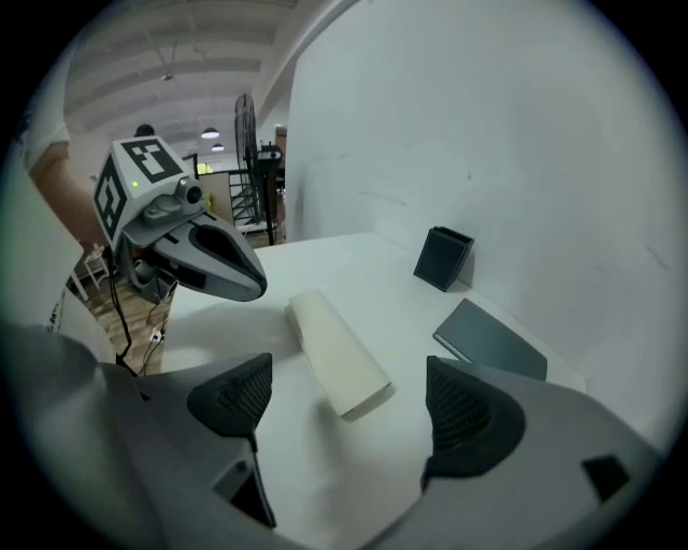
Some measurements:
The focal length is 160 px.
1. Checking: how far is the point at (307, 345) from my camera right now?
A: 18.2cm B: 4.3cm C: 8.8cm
A
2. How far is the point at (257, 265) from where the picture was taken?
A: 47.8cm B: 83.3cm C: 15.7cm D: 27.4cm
C
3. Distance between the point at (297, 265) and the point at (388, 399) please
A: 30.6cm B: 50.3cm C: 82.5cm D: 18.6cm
A
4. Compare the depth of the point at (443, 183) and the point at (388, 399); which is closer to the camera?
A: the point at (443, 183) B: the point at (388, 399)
B
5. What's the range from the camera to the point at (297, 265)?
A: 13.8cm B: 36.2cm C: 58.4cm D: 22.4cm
B
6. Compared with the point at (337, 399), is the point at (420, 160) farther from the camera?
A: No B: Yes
B
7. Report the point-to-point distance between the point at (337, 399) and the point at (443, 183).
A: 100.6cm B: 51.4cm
B
